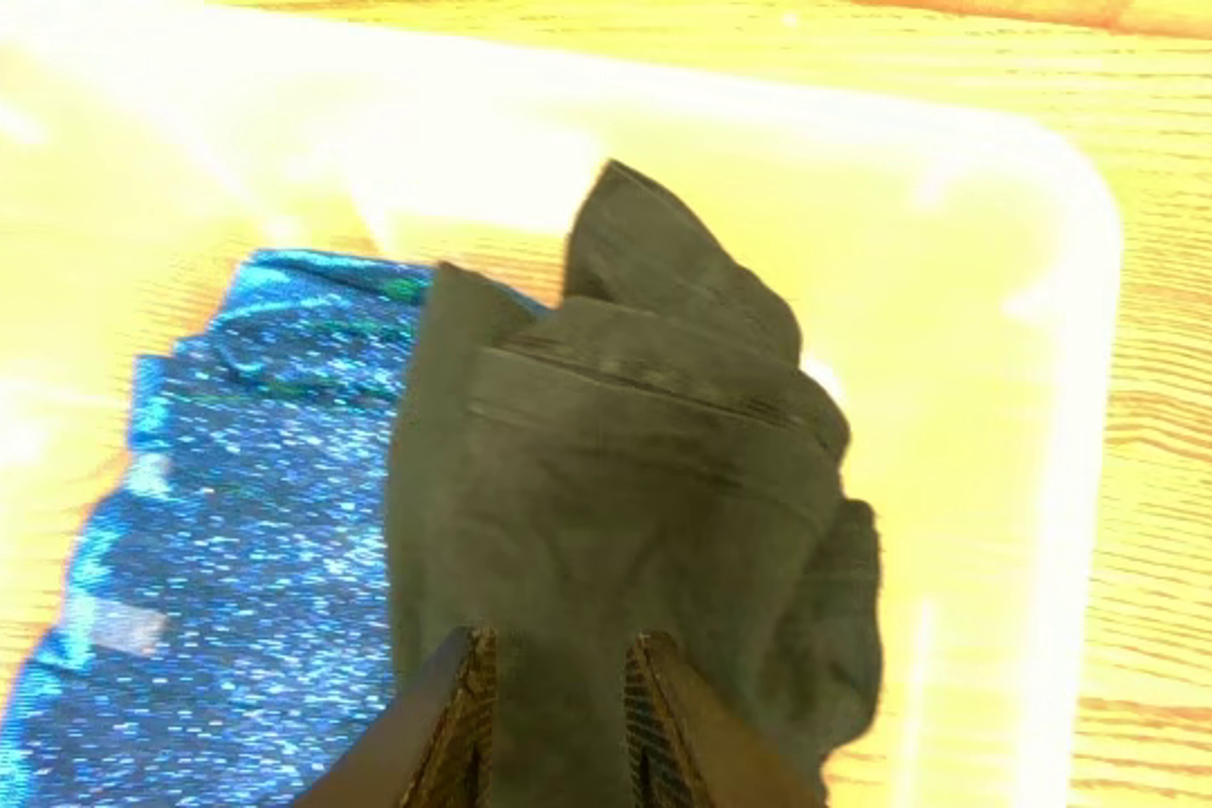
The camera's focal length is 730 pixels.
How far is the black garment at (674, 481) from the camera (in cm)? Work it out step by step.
Real size ≈ 11.9 cm
Edges: (387, 497), (837, 472)
Apparent size = √((837 − 387)² + (497 − 472)²) = 451 px
Depth = focal length × real size / apparent size = 730 × 11.9 / 451 = 19.3 cm
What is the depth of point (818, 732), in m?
0.176
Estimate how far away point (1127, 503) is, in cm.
25.6
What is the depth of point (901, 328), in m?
0.278
